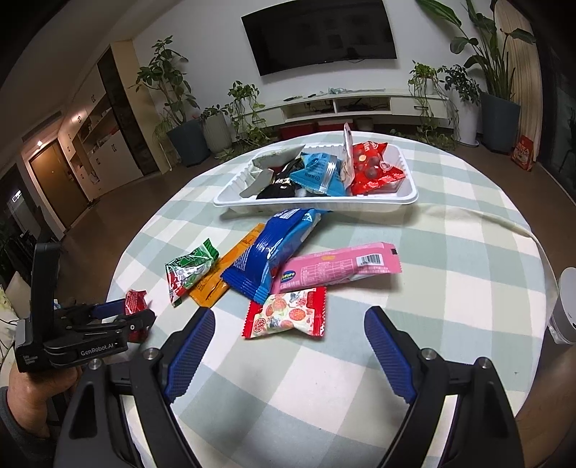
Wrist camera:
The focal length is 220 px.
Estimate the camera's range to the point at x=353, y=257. 189 mm
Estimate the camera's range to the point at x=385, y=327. 90 mm
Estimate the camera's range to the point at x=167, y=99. 1861 mm
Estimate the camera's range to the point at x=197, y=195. 424 mm
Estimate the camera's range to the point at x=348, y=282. 199 mm
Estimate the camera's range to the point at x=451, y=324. 140 mm
